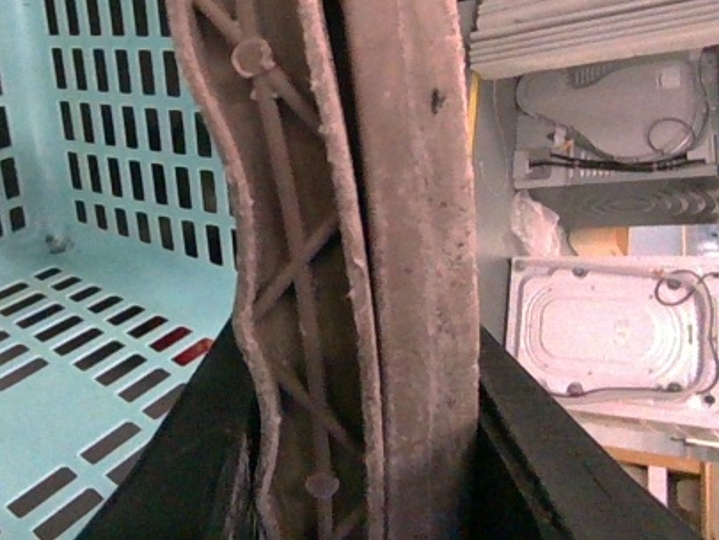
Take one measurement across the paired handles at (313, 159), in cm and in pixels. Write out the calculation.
Real size ≈ 2.6 cm
Endpoints: (225, 164), (466, 151)
Size in pixels = sqrt((466 - 225)^2 + (164 - 151)^2) = 241 px
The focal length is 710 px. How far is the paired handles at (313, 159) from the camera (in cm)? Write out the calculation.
Distance = focal length * real size / size in pixels = 710 * 2.6 / 241 = 7.7 cm
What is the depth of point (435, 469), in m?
0.074
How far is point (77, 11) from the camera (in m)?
0.346
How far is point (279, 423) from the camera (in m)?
0.075
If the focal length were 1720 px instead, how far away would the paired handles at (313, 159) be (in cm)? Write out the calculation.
Distance = focal length * real size / size in pixels = 1720 * 2.6 / 241 = 18.6 cm
